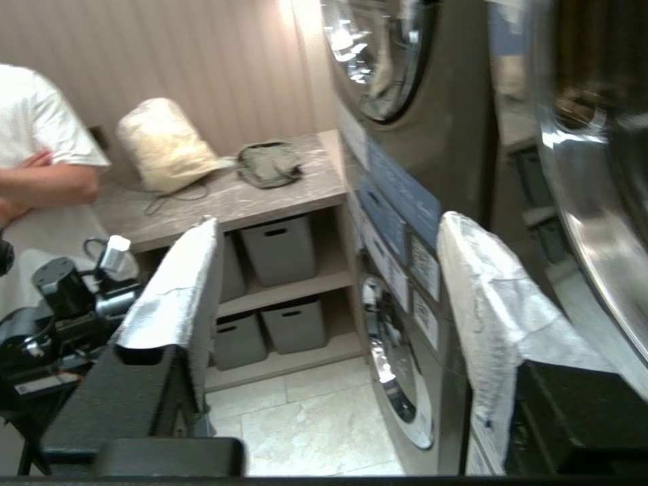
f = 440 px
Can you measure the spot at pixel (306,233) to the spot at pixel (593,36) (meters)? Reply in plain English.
Best guess: 1.289 m.

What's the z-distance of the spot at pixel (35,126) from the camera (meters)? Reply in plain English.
1.016 m, roughly.

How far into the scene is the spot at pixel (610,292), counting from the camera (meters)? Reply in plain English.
Somewhere near 0.350 m.

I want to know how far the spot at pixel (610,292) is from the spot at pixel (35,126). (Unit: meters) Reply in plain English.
About 1.180 m apart.

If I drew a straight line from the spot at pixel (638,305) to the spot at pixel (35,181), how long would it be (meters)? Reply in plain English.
It's about 1.125 m.

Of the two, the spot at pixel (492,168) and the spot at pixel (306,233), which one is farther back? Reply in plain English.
The spot at pixel (306,233) is the farther one.

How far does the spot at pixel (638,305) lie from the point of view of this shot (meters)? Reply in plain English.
The spot at pixel (638,305) sits about 0.334 m away.

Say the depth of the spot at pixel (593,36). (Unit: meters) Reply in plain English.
The camera is 0.313 m from the spot at pixel (593,36).

